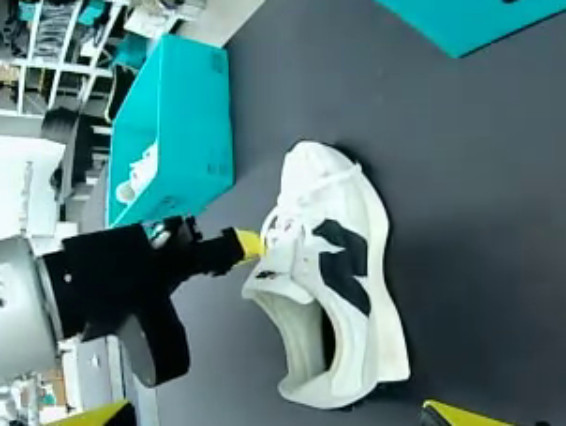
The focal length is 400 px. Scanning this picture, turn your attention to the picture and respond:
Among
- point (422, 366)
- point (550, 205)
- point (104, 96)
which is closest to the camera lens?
point (550, 205)

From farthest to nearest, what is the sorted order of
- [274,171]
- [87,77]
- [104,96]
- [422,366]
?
[104,96] → [87,77] → [274,171] → [422,366]

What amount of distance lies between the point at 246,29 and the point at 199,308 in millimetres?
547

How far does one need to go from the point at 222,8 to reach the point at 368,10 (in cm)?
272.3

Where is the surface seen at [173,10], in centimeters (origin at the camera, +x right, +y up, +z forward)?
(-94.4, 181.1, 305.5)

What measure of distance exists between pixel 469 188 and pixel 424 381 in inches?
7.34

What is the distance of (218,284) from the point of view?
67.6 centimetres

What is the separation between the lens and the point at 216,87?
703 millimetres

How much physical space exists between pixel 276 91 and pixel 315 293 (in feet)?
1.182

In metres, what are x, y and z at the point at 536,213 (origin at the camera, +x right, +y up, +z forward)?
(0.205, 0.006, 0.271)

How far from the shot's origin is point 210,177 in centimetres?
64.0

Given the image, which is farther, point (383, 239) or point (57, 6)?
point (57, 6)

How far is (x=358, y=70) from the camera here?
45.2 centimetres

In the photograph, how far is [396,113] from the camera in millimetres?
402

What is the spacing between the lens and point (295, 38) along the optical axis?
566 millimetres

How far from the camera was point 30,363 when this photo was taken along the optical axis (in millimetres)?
193

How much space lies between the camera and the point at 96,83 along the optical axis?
4.302 meters

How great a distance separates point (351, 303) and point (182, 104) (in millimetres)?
466

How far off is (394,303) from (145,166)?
56.7cm

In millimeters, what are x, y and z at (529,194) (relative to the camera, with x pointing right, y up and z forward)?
(201, 21, 278)

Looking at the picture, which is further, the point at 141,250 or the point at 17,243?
the point at 141,250

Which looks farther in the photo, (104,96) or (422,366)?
(104,96)

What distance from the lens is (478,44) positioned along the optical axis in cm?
31.7
